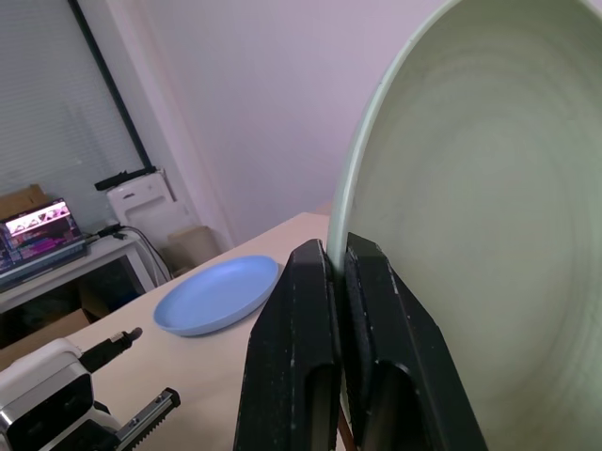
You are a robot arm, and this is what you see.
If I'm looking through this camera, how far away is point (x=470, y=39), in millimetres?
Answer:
118 mm
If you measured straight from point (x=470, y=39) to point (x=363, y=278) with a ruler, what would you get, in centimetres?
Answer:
9.4 cm
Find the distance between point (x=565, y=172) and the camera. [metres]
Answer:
0.154 m
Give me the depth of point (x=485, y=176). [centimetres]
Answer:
13.5 cm
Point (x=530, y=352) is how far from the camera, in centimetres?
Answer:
14.8 cm
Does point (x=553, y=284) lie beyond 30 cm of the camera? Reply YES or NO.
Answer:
NO
